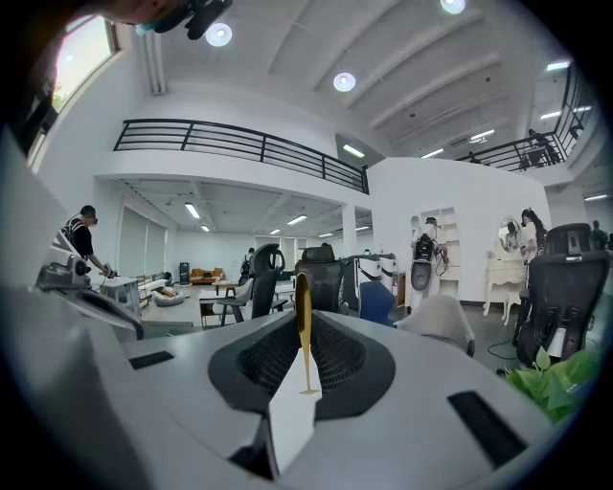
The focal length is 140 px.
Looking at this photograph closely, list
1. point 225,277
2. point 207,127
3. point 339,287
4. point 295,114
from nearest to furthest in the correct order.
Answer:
point 339,287 → point 207,127 → point 295,114 → point 225,277

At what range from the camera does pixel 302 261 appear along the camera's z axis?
1522mm

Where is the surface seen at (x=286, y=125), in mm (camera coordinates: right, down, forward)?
(-504, -2903, 3002)

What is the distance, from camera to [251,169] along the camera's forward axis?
90.37 inches

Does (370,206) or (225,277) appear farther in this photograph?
(225,277)

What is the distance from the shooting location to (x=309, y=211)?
15.420 ft

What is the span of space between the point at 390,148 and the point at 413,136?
1183 mm

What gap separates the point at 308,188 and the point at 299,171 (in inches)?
15.29

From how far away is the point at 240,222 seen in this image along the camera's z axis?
17.947ft

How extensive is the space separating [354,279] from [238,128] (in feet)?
12.45

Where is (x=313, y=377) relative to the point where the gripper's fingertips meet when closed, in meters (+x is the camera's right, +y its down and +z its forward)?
(0.025, 0.327, 0.214)

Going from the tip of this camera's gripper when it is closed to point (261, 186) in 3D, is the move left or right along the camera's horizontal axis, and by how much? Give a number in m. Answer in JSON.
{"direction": "left", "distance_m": 0.819}

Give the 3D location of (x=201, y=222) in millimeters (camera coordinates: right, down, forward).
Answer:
(-4202, -811, 5005)

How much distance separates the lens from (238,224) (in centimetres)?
569.2

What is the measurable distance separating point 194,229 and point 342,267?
724.5cm

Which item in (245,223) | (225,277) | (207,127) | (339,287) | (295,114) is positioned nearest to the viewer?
(339,287)

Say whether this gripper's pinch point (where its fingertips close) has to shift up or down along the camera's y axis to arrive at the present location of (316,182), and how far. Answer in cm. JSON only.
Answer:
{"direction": "up", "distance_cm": 134.8}

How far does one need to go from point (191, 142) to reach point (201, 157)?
597 mm

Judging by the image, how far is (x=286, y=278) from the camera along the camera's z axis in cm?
666.2

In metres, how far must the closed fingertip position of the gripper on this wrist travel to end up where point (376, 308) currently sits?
1.41

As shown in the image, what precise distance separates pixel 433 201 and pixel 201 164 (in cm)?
432.4

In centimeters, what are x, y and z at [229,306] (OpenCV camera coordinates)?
(-92.3, 76.0, 152.0)

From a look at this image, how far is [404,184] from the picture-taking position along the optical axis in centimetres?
290.0

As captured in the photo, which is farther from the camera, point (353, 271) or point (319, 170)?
point (319, 170)

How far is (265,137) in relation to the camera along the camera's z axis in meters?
2.61

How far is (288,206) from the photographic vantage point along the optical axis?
4177mm
